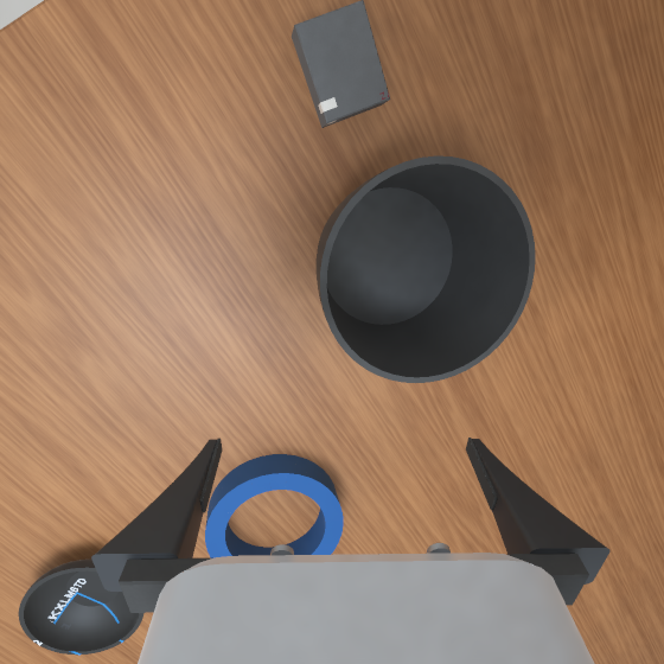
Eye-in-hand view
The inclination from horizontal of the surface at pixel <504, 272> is 84 deg.
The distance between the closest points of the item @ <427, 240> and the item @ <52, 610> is 24.2 cm.
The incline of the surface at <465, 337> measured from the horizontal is 83 deg.
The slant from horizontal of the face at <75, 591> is 0 deg.
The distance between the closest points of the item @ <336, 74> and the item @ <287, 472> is 23.4 cm.
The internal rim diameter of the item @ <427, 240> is 11.4 cm.
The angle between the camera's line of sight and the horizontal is 69 deg.
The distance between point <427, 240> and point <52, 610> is 39.6 cm.
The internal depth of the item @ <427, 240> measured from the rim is 7.3 cm.
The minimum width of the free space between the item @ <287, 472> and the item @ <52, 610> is 5.7 cm.
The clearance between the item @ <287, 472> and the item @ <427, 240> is 11.1 cm.
